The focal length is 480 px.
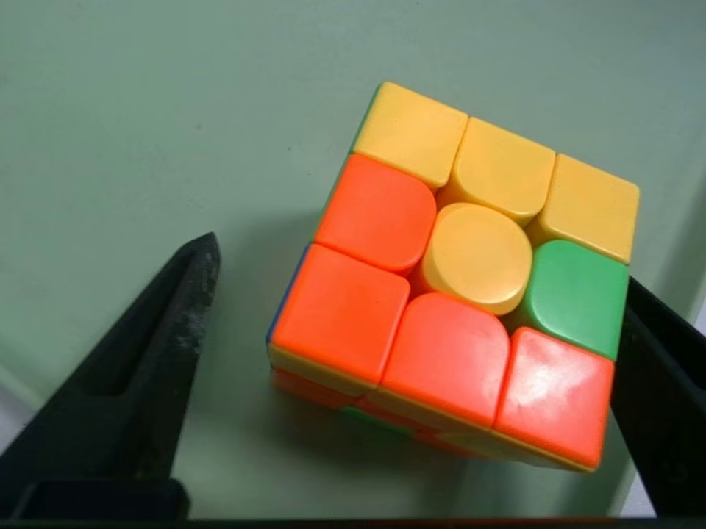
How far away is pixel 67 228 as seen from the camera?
0.127m

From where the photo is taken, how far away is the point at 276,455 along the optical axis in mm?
116

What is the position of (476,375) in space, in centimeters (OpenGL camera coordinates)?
(1.9, -1.7, -7.4)

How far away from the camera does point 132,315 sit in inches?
3.47

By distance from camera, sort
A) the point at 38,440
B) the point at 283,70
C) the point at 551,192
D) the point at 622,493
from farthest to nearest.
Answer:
the point at 283,70 > the point at 622,493 > the point at 551,192 > the point at 38,440

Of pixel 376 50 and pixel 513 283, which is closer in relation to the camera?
pixel 513 283

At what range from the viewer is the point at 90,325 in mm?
119

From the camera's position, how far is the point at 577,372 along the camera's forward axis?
76mm

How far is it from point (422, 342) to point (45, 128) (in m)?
0.128

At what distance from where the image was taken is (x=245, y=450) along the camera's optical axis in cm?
11.5

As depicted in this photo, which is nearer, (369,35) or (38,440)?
(38,440)

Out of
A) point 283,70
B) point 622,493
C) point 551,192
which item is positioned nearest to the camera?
point 551,192

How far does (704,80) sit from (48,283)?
23.8 cm

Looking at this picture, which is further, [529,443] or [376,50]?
[376,50]

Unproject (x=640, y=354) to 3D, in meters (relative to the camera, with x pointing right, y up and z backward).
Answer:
(0.054, -0.017, -0.088)

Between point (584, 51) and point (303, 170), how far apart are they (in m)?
0.121

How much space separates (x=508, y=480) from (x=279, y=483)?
59mm

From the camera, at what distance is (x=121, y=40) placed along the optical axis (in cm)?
15.0

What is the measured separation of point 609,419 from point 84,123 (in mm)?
172

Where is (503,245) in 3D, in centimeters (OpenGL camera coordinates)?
(2.6, 0.3, -8.2)

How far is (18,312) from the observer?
11.8 cm

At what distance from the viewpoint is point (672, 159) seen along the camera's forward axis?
0.551 feet
